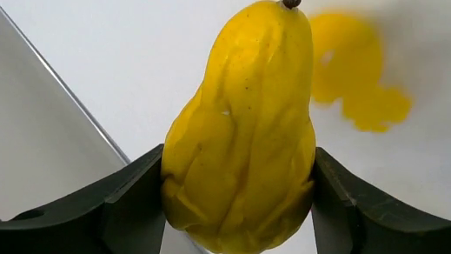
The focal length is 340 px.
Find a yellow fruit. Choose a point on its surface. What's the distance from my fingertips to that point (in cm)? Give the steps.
Where the fingertips would meet: pixel (240, 153), depth: about 14.9 cm
Yellow fruit: pixel (348, 67), depth: about 28.6 cm
Forward = object depth - fingertip depth = 28.6 - 14.9 = 13.7 cm
Right of the fingertips: about 8.6 cm
Down from the fingertips: about -5.6 cm
Straight-line distance = sqrt(forward^2 + right^2 + down^2) = sqrt(13.7^2 + 8.6^2 + (-5.6)^2) = 17.1 cm
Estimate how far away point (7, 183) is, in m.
0.455
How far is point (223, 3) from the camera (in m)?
0.304
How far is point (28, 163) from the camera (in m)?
0.480
